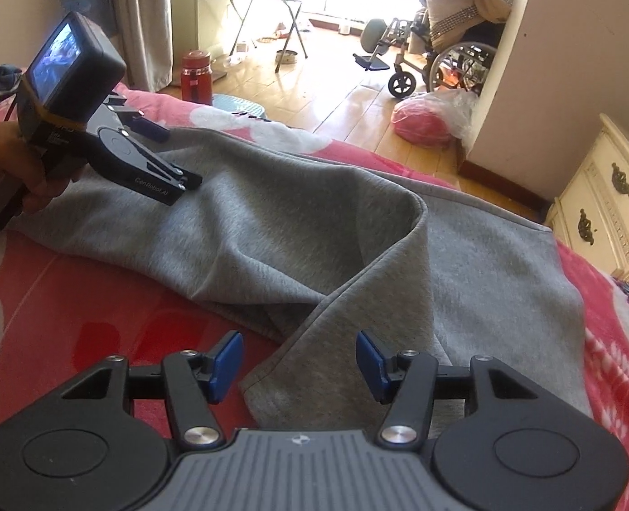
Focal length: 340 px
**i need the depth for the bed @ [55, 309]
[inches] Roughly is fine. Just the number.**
9

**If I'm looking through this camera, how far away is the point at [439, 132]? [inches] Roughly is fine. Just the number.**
51

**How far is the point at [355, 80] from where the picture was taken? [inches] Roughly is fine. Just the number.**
70

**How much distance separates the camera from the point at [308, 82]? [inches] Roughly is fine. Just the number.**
66

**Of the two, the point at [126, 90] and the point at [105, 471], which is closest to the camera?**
point at [105, 471]

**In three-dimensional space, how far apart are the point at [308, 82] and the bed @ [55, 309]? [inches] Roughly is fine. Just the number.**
70

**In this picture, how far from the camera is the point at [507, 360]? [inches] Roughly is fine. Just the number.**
9

